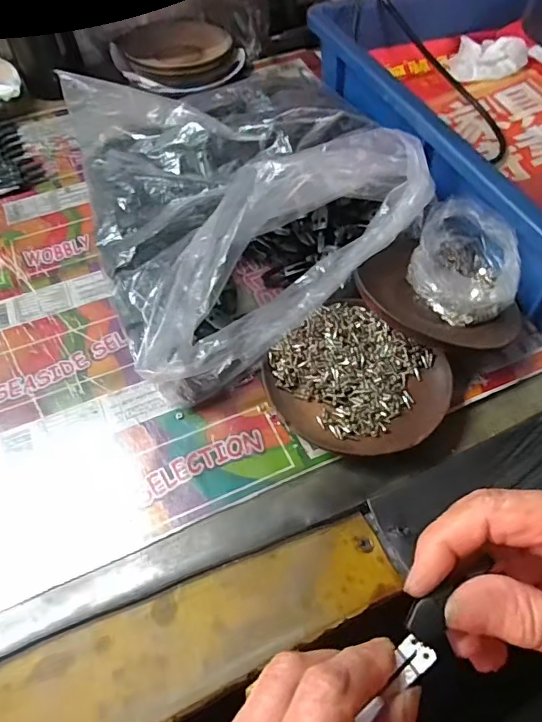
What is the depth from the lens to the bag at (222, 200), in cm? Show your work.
Edge pixels: (88, 193), (434, 193)
Actual span across the line of sight ≈ 26.3 cm
Span in pixels = 434 - 88 = 346 px
Focal length ≈ 490 px
Depth = focal length · actual span / span in pixels = 490 · 26.3 / 346 = 37.2 cm
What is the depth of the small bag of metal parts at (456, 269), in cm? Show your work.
Edge pixels: (462, 197), (462, 326)
Actual span across the line of sight ≈ 9.0 cm
Span in pixels = 326 - 197 = 129 px
Depth = focal length · actual span / span in pixels = 490 · 9.0 / 129 = 34.2 cm
